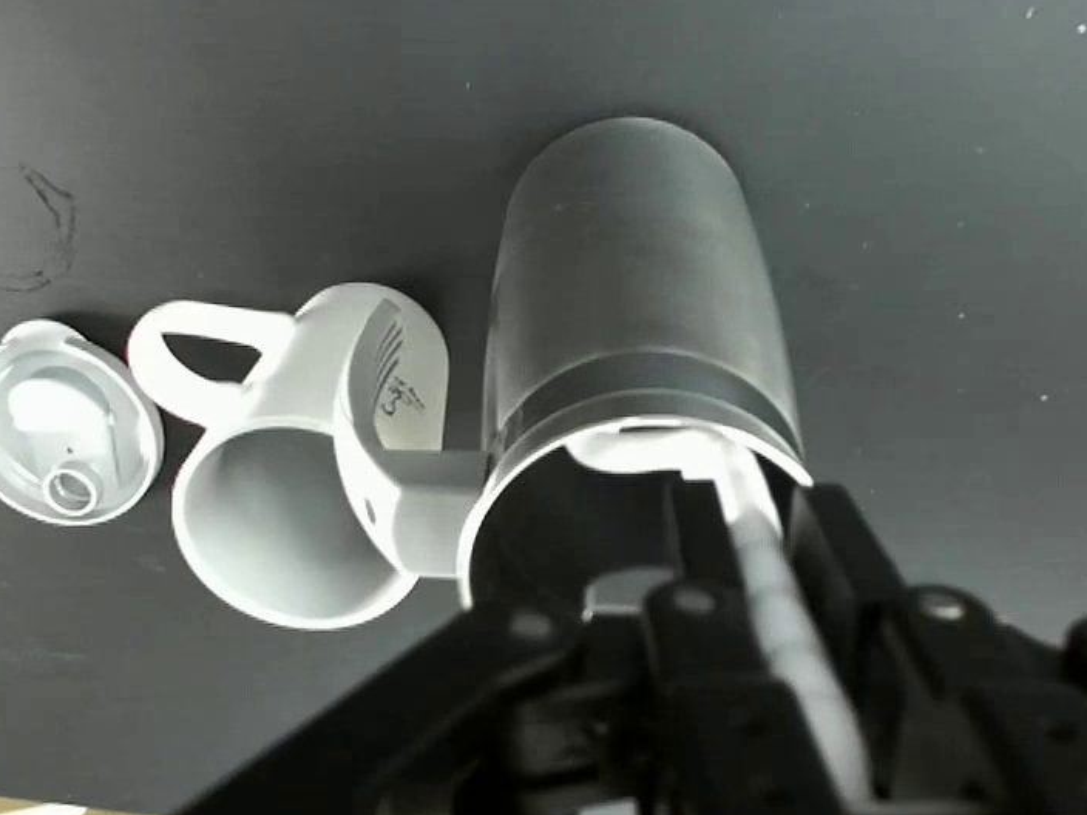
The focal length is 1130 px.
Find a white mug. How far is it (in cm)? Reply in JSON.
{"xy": [280, 519], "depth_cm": 41.8}
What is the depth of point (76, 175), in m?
0.445
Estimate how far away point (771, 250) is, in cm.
45.2
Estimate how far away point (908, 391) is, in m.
0.483
